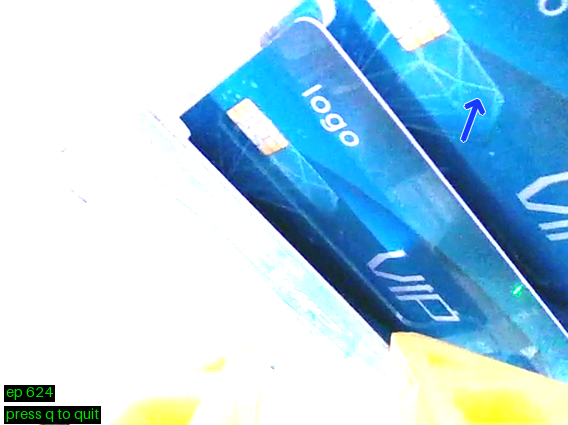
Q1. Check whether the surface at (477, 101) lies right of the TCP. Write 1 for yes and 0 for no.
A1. 1

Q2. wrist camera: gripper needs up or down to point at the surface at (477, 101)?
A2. Up.

